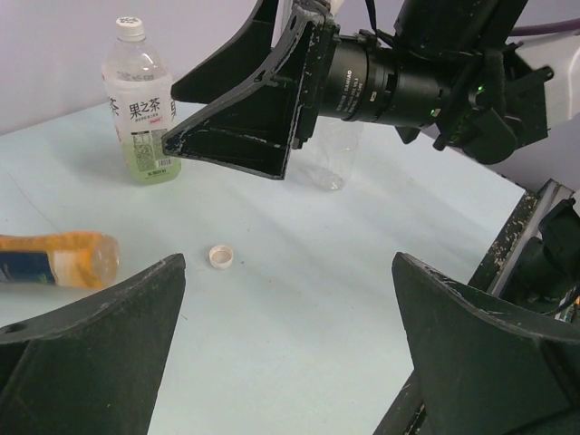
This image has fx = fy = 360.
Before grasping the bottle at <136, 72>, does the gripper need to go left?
Yes.
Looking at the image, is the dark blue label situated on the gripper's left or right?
Left.
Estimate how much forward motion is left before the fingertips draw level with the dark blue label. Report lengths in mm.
124 mm.
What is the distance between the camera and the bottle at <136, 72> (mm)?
435 mm.
